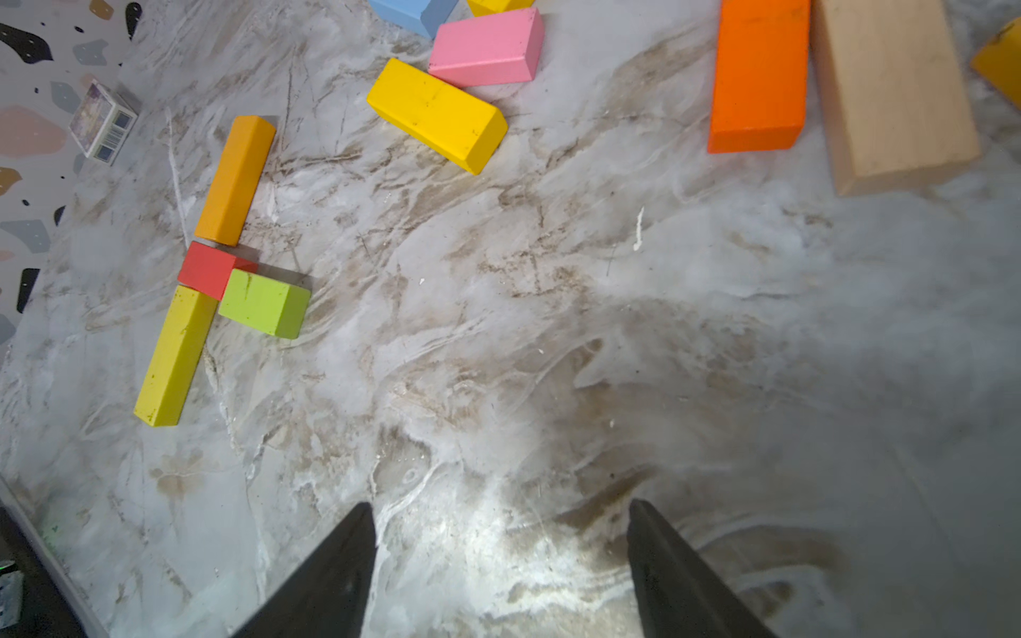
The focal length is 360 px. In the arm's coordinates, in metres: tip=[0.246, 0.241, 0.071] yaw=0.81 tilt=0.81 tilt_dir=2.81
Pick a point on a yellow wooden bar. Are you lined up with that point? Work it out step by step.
Yellow wooden bar: pixel (193, 307)
Spot straight below the gripper: (561, 485)
Error right in the image ≈ -0.251 m
Error up in the image ≈ 0.091 m
Image right, in the arm's axes = (cos(yaw), sin(yaw)) = (cos(0.81), sin(0.81)) = (0.689, 0.724)
Image up, in the arm's axes = (-sin(yaw), cos(yaw)) = (-0.724, 0.689)
Move = error right × image right + error up × image up = -0.251 × (0.689, 0.724) + 0.091 × (-0.724, 0.689) = (-0.239, -0.119) m
New position = tip + move = (0.246, 0.241) + (-0.239, -0.119) = (0.007, 0.122) m
Length of the move = √((-0.239)² + (-0.119)²) = 0.267 m
Lined up (within 0.02 m)? 0.267 ≥ 0.02, so no
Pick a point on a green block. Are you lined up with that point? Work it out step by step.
Green block: pixel (267, 304)
Spot straight below the gripper: (561, 485)
Error right in the image ≈ -0.172 m
Error up in the image ≈ 0.085 m
Image right, in the arm's axes = (cos(yaw), sin(yaw)) = (cos(0.81), sin(0.81)) = (0.689, 0.724)
Image up, in the arm's axes = (-sin(yaw), cos(yaw)) = (-0.724, 0.689)
Move = error right × image right + error up × image up = -0.172 × (0.689, 0.724) + 0.085 × (-0.724, 0.689) = (-0.180, -0.066) m
New position = tip + move = (0.246, 0.241) + (-0.180, -0.066) = (0.066, 0.175) m
Length of the move = √((-0.180)² + (-0.066)²) = 0.192 m
Lined up (within 0.02 m)? 0.192 ≥ 0.02, so no
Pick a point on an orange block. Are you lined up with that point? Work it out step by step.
Orange block: pixel (760, 94)
Spot straight below the gripper: (561, 485)
Error right in the image ≈ 0.084 m
Error up in the image ≈ 0.134 m
Image right, in the arm's axes = (cos(yaw), sin(yaw)) = (cos(0.81), sin(0.81)) = (0.689, 0.724)
Image up, in the arm's axes = (-sin(yaw), cos(yaw)) = (-0.724, 0.689)
Move = error right × image right + error up × image up = 0.084 × (0.689, 0.724) + 0.134 × (-0.724, 0.689) = (-0.039, 0.153) m
New position = tip + move = (0.246, 0.241) + (-0.039, 0.153) = (0.207, 0.394) m
Length of the move = √((-0.039)² + 0.153²) = 0.158 m
Lined up (within 0.02 m)? 0.158 ≥ 0.02, so no
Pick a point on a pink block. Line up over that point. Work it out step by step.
Pink block: pixel (487, 49)
Spot straight below the gripper: (561, 485)
Error right in the image ≈ -0.027 m
Error up in the image ≈ 0.197 m
Image right, in the arm's axes = (cos(yaw), sin(yaw)) = (cos(0.81), sin(0.81)) = (0.689, 0.724)
Image up, in the arm's axes = (-sin(yaw), cos(yaw)) = (-0.724, 0.689)
Move = error right × image right + error up × image up = -0.027 × (0.689, 0.724) + 0.197 × (-0.724, 0.689) = (-0.161, 0.116) m
New position = tip + move = (0.246, 0.241) + (-0.161, 0.116) = (0.085, 0.357) m
Length of the move = √((-0.161)² + 0.116²) = 0.198 m
Lined up to begin with (within 0.02 m)? 0.198 ≥ 0.02, so no
